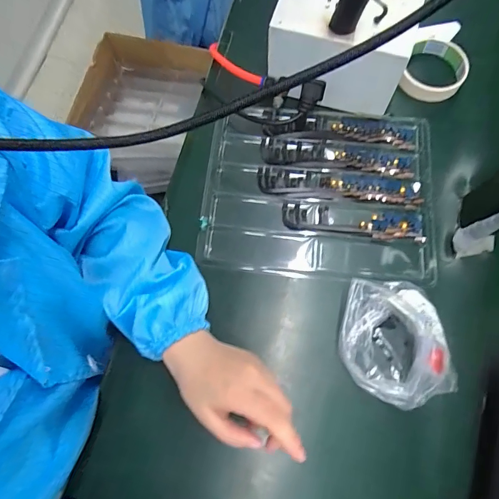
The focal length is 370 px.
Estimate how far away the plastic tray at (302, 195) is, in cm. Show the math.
Edges: (202, 195), (432, 195)
True size ≈ 28.2 cm
Apparent size = 432 - 202 = 230 px
Depth = focal length * true size / apparent size = 370 * 28.2 / 230 = 45.4 cm
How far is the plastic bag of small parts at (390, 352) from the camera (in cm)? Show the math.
Edges: (402, 282), (402, 410)
True size ≈ 13.3 cm
Apparent size = 410 - 282 = 128 px
Depth = focal length * true size / apparent size = 370 * 13.3 / 128 = 38.4 cm
